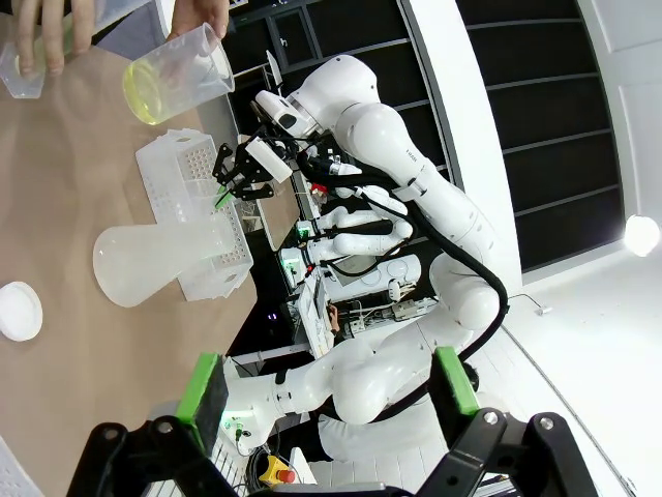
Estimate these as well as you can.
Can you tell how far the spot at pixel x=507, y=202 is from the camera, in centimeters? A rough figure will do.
449
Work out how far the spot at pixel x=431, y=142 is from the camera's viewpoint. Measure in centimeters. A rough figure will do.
446
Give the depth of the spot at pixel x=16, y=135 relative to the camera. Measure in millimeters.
279
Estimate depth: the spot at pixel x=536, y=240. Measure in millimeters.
4720
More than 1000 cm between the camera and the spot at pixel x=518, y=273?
no
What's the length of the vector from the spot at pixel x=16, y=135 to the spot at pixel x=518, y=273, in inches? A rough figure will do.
211
